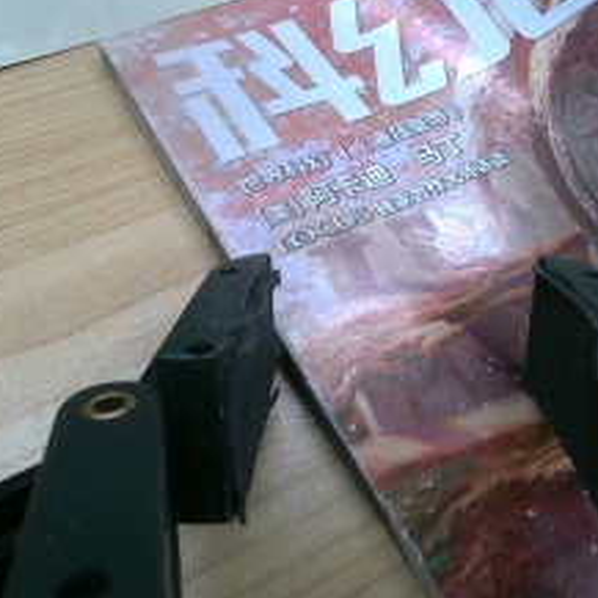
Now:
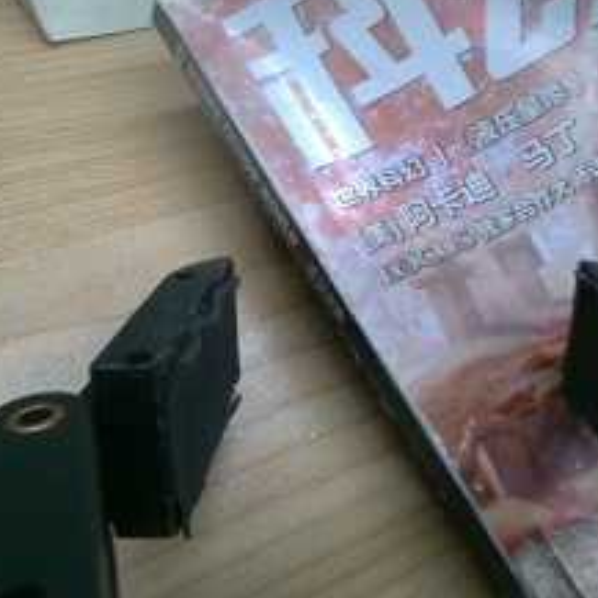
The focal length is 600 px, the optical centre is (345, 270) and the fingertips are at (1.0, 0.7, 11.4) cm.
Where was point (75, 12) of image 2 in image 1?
[14, 37]
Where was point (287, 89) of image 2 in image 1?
[207, 101]
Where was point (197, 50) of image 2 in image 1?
[129, 79]
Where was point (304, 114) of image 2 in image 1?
[220, 120]
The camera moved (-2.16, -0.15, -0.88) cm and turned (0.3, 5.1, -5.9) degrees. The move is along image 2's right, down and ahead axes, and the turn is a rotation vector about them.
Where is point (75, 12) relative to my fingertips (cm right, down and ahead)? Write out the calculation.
In image 1: (14, 37)
Lens distortion: small
Without the rotation = (14, 37) rotated by (-0.3, -5.1, 5.9) degrees = (-31, -9)
Shift in x = -31 - 75 = -106 px
Pixels from centre = -31 - 345 = -376 px
Depth = (focal length * move right - pixels from centre * move ahead) / shift = (600 * (-2.16) - (-376) * (-0.88)) / (-106) = (-1296 - 330.88) / (-106) = -1626.88 / (-106) = 15.3 cm
Right of the camera = (x - centre x) * depth / focal length = (75 - 345) * 15.3 / 600 = -6.9 cm
Down from the camera = (y - centre y) * depth / focal length = (12 - 270) * 15.3 / 600 = -6.6 cm
From the fingertips = (right, down, depth) - fingertips = (-6.9, -6.6, 15.3) - (1.0, 0.7, 11.4) = (-7.9, -7.3, 3.9) cm
Between the fingers? no
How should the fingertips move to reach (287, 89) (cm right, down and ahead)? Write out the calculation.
In image 1: (207, 101)
Lens distortion: small
Without the rotation = (207, 101) rotated by (-0.3, -5.1, 5.9) degrees = (168, 84)
Shift in x = 168 - 287 = -119 px
Pixels from centre = 168 - 345 = -177 px
Depth = (focal length * move right - pixels from centre * move ahead) / shift = (600 * (-2.16) - (-177) * (-0.88)) / (-119) = (-1296 - 155.76) / (-119) = -1451.76 / (-119) = 12.2 cm
Right of the camera = (x - centre x) * depth / focal length = (287 - 345) * 12.2 / 600 = -1.2 cm
Down from the camera = (y - centre y) * depth / focal length = (89 - 270) * 12.2 / 600 = -3.7 cm
From the fingertips = (right, down, depth) - fingertips = (-1.2, -3.7, 12.2) - (1.0, 0.7, 11.4) = (-2.2, -4.4, 0.8) cm
Between the fingers? no
